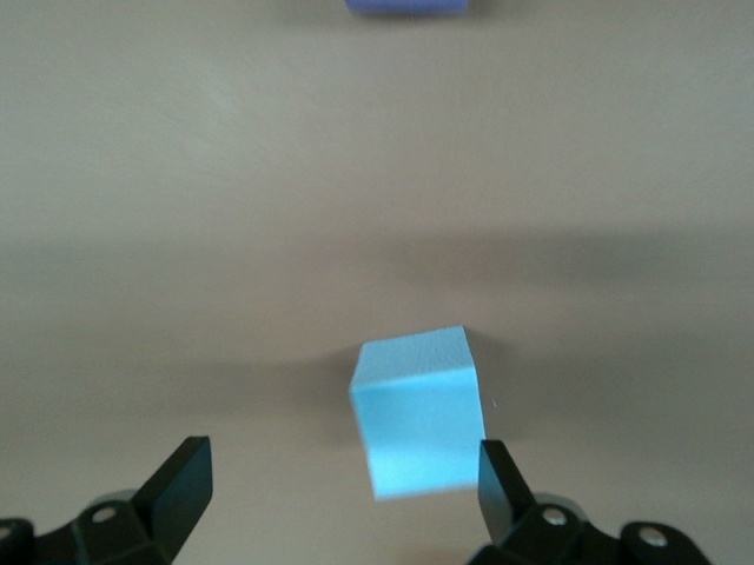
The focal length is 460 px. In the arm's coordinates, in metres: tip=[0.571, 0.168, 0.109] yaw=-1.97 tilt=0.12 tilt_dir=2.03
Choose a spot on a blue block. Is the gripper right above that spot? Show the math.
Blue block: pixel (420, 412)
Where the gripper would land: (363, 392)
Gap right in the picture ≈ 0.025 m
Gap up in the picture ≈ -0.009 m
Picture right, in the arm's axes = (cos(yaw), sin(yaw)) = (cos(-1.97), sin(-1.97)) = (-0.389, -0.921)
Picture up, in the arm's axes = (-sin(yaw), cos(yaw)) = (0.921, -0.389)
Move = gap right × picture right + gap up × picture up = 0.025 × (-0.389, -0.921) + (-0.009) × (0.921, -0.389) = (-0.018, -0.020) m
Goal = tip + move = (0.571, 0.168) + (-0.018, -0.020) = (0.553, 0.148) m
Distance to move = √((-0.018)² + (-0.020)²) = 0.027 m
Lined up (within 0.02 m)? 0.027 ≥ 0.02, so no
